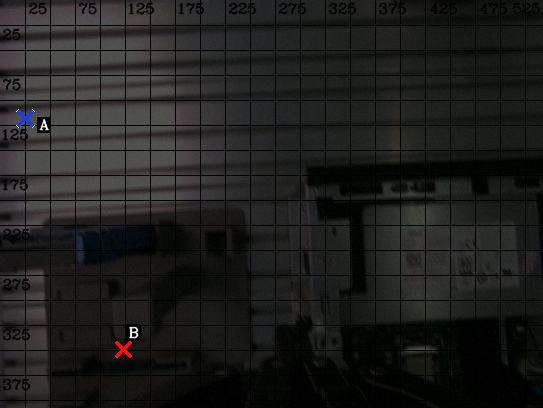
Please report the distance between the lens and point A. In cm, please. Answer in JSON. {"result_cm": 37.1}
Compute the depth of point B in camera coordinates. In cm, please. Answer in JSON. {"result_cm": 35.9}
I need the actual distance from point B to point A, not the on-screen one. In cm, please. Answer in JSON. {"result_cm": 27.8}
